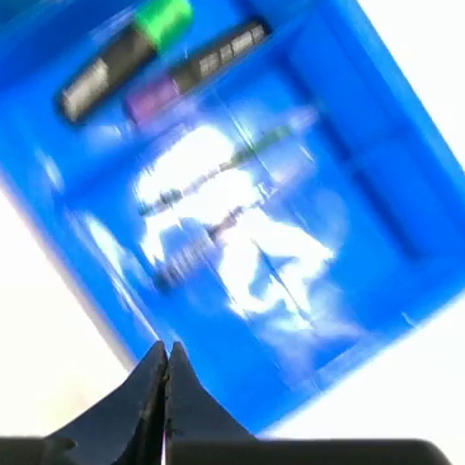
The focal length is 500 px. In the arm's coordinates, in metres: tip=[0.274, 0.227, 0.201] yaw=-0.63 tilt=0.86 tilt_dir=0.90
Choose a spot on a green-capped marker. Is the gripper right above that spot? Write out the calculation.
Green-capped marker: pixel (164, 18)
Going straight down, the gripper lands at: (163, 313)
Offset right in the picture ≈ -0.002 m
Offset up in the picture ≈ 0.183 m
Picture right, in the arm's axes = (cos(yaw), sin(yaw)) = (cos(-0.63), sin(-0.63)) = (0.808, -0.589)
Picture up, in the arm's axes = (-sin(yaw), cos(yaw)) = (0.589, 0.808)
Move = offset right * picture right + offset up * picture up = -0.002 * (0.808, -0.589) + 0.183 * (0.589, 0.808) = (0.106, 0.149) m
Goal = tip + move = (0.274, 0.227) + (0.106, 0.149) = (0.380, 0.376) m
Length of the move = sqrt(0.106^2 + 0.149^2) = 0.183 m
Lined up (within 0.02 m)? 0.183 >= 0.02, so no
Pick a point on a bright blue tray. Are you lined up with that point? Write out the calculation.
Bright blue tray: pixel (384, 231)
Going straight down, the gripper lands at: (163, 313)
Offset right in the picture ≈ 0.148 m
Offset up in the picture ≈ 0.057 m
Picture right, in the arm's axes = (cos(yaw), sin(yaw)) = (cos(-0.63), sin(-0.63)) = (0.808, -0.589)
Picture up, in the arm's axes = (-sin(yaw), cos(yaw)) = (0.589, 0.808)
Move = offset right * picture right + offset up * picture up = 0.148 * (0.808, -0.589) + 0.057 * (0.589, 0.808) = (0.153, -0.041) m
Goal = tip + move = (0.274, 0.227) + (0.153, -0.041) = (0.427, 0.186) m
Length of the move = sqrt(0.153^2 + (-0.041)^2) = 0.158 m
Lined up (within 0.02 m)? 0.158 >= 0.02, so no
